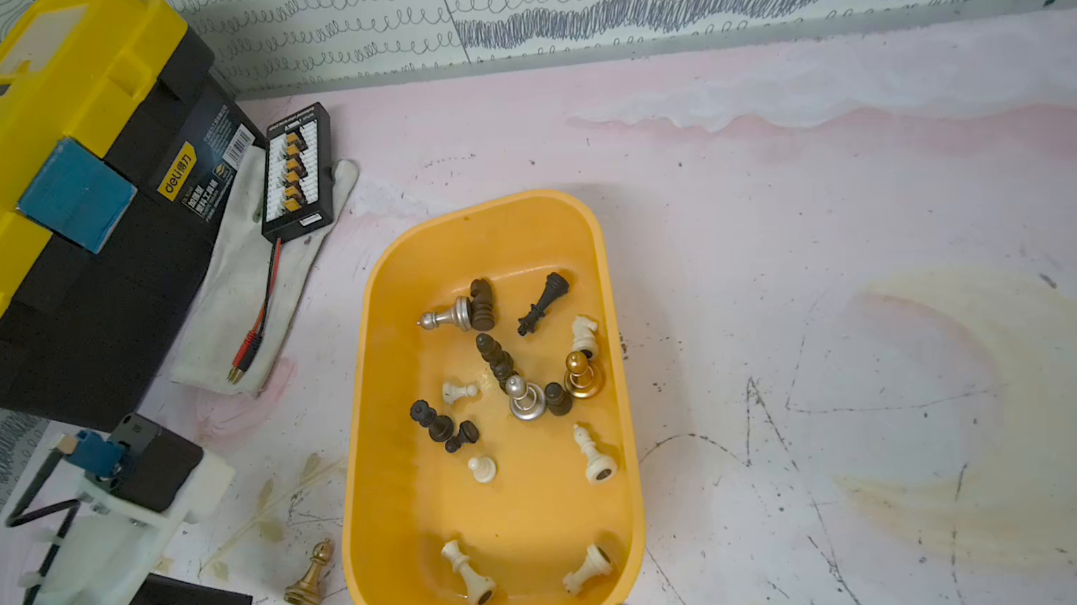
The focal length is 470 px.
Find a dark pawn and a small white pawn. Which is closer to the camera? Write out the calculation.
Dark pawn: at (557, 286), depth ~ 33.4 cm
Small white pawn: at (595, 565), depth ~ 26.1 cm
Comparison: 26.1 < 33.4
Answer: small white pawn
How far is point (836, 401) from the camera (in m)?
0.266
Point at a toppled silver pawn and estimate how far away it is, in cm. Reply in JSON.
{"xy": [454, 315], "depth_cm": 34.6}
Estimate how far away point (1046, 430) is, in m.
0.231
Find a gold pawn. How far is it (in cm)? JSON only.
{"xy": [304, 594], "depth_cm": 31.2}
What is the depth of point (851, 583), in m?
0.235
